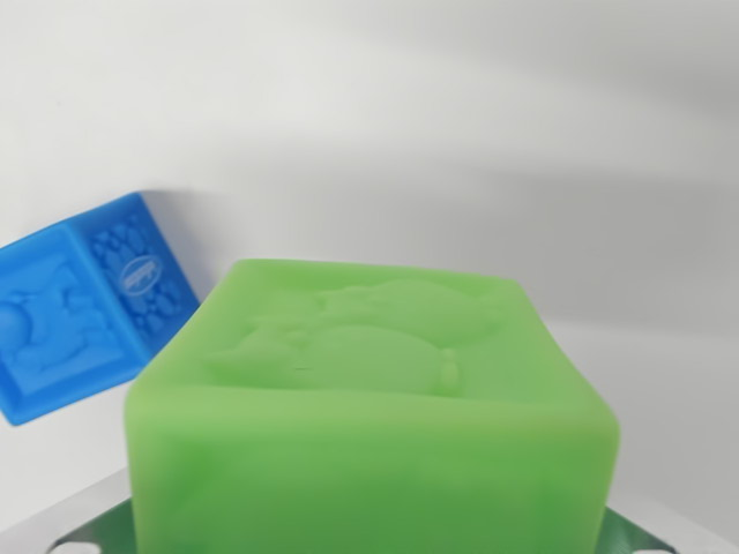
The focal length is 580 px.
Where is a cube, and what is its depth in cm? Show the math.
Position in the image: (96, 293)
Endpoints: (46, 227), (111, 385)
Size in pixels = √((111 - 46)² + (385 - 227)²) = 171 px
True size ≈ 5.3 cm
Distance from the camera = focal length · true size / size in pixels = 580 · 5.3 / 171 = 18.0 cm
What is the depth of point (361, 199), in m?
0.217
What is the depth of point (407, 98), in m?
0.206
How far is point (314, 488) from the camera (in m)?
0.069
